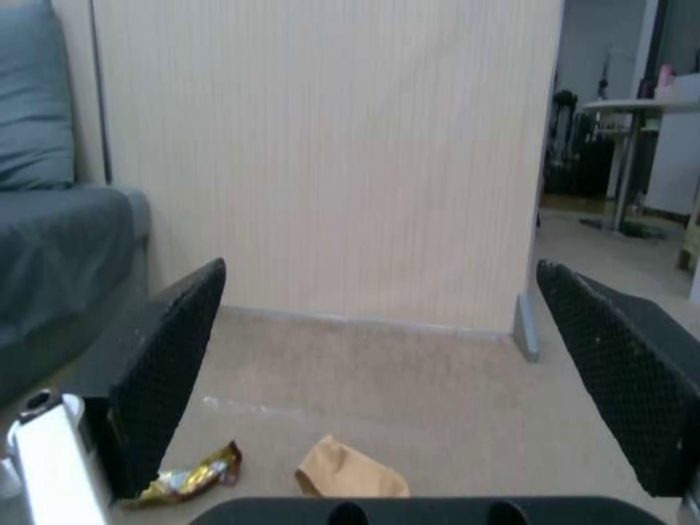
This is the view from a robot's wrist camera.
[request] Let me know the depth of the spot at (566, 241). Measure in centimeters. Roughly is fine. Don't use digits.
[reply] two hundred thirty-six centimetres
[request] What depth does the camera see the spot at (607, 49) at, in centimeters? Roughly is fine. Don't use digits.
[reply] five hundred ten centimetres
[request] What's the camera depth reading for the spot at (21, 183), in centimeters? Roughly is fine. Don't use digits.
[reply] ninety-five centimetres
[request] From where this photo was taken, how far away is the spot at (512, 185), in centimeters? Roughly is fine. Don't use digits.
[reply] one hundred four centimetres
[request] is the spot at (227, 325) further away than 77 centimetres from cam
Reply YES or NO.
[reply] YES
